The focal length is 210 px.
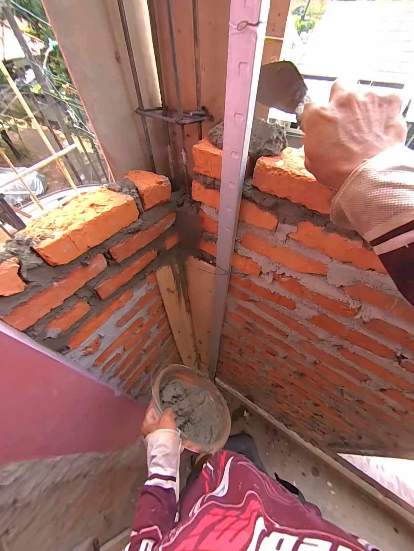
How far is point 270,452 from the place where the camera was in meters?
1.63

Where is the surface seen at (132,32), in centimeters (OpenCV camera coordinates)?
(-13.8, -45.1, 39.2)

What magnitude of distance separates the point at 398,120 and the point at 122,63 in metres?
0.47

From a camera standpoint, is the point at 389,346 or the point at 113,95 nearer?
the point at 113,95

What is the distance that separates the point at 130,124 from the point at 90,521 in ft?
5.74

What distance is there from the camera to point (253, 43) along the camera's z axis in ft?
0.78

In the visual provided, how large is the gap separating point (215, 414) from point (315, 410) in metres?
0.63

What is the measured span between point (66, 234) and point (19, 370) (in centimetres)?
23.3

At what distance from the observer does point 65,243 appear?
365 millimetres

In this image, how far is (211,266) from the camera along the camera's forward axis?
0.61m

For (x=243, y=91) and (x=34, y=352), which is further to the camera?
(x=34, y=352)

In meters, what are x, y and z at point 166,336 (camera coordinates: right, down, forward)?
(-0.182, 0.272, 0.944)

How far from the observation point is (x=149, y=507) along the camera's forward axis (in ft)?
1.25

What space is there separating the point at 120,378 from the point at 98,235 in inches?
23.24

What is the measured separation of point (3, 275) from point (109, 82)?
1.295 ft

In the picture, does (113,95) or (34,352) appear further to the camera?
(113,95)

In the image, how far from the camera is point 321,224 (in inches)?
14.56

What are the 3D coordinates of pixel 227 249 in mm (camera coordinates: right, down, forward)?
(49, -63, 506)

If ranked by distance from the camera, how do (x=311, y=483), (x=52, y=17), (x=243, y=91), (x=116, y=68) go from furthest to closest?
(x=311, y=483)
(x=116, y=68)
(x=52, y=17)
(x=243, y=91)

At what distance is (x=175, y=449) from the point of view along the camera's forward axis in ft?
1.49

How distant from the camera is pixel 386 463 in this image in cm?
122.9

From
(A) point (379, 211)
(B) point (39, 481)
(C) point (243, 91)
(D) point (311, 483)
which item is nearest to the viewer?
(A) point (379, 211)

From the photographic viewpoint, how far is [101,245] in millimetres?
429
